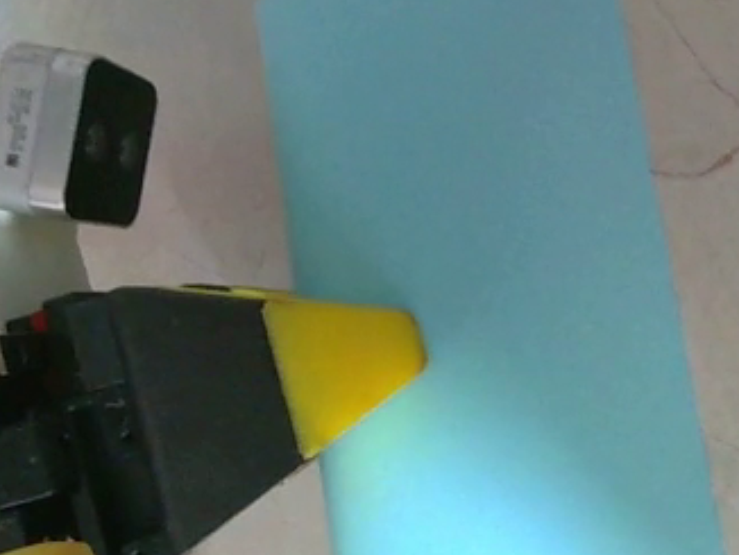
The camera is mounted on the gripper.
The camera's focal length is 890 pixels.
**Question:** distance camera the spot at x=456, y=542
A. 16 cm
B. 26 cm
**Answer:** B.

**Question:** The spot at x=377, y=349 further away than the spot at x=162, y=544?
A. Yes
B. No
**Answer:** A.

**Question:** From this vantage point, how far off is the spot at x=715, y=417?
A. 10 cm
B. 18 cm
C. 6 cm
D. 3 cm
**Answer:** B.

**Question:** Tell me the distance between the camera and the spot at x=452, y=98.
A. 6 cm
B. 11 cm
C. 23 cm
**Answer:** C.

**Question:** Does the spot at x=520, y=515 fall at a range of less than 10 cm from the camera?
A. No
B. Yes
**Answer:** A.

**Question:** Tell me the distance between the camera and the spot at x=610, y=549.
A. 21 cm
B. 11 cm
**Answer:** A.

